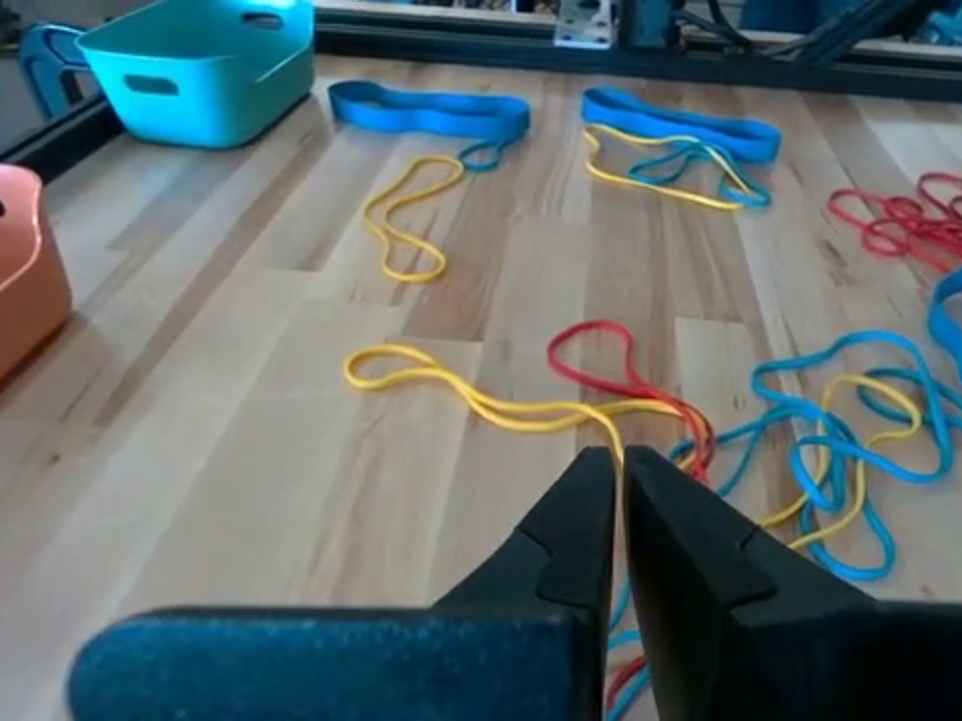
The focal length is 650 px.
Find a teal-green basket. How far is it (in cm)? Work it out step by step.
Position in the image: (201, 63)
Opposite edges: (93, 74), (311, 74)
Size in pixels = 311 - 93 = 218 px
True size: about 13.9 cm
Distance = focal length * true size / size in pixels = 650 * 13.9 / 218 = 41.4 cm
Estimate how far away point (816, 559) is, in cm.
21.9
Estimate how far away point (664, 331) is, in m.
0.307
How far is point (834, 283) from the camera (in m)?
0.345
